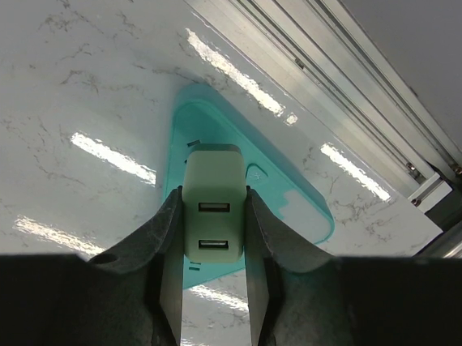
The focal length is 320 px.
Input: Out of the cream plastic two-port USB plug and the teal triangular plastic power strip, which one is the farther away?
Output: The teal triangular plastic power strip
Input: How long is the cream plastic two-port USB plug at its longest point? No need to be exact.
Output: Approx. 2 in
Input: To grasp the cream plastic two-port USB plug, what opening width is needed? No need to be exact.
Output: Approx. 1 in
